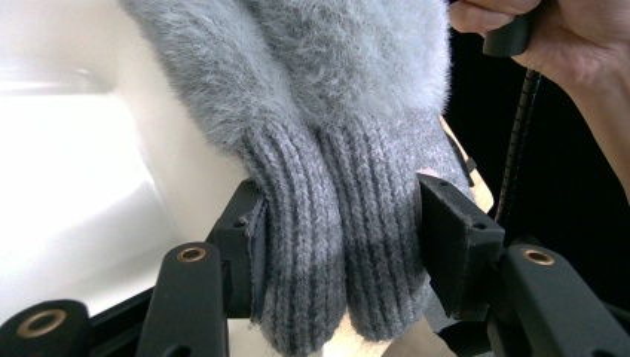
Prompt: From where the camera stands, is the spot at (141,180) or the spot at (223,21) closer?
Response: spot at (223,21)

Prompt: The spot at (354,283) — depth? In mm, please. Just the number.
Response: 90

Prompt: Let me know the depth of the spot at (180,21). In mm, please. Just the number.
Response: 82

Prompt: Need to know the nearer one: the spot at (176,272) or the spot at (33,250).
Response: spot at (176,272)

Prompt: Could you estimate how far the spot at (385,326) is from the camera? In mm, please. Just the number.
Response: 88

